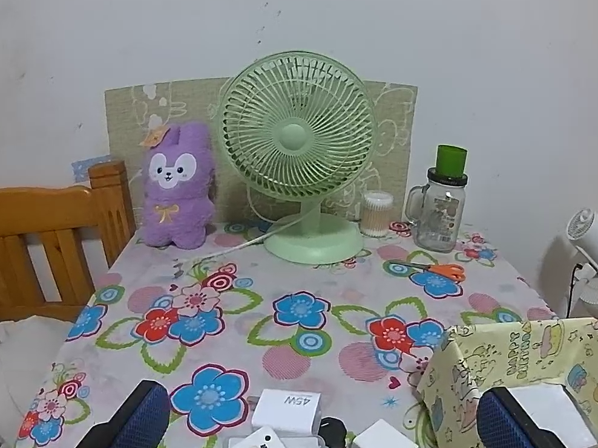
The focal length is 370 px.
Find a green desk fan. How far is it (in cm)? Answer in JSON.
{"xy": [297, 170], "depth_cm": 48.0}
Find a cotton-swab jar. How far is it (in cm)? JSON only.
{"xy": [377, 214], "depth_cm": 66.8}
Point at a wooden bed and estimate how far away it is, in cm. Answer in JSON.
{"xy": [2, 249], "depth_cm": 62.6}
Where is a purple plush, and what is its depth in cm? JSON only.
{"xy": [178, 185], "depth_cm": 57.5}
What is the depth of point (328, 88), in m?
0.419
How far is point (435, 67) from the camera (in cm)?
60.5
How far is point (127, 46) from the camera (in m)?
0.511
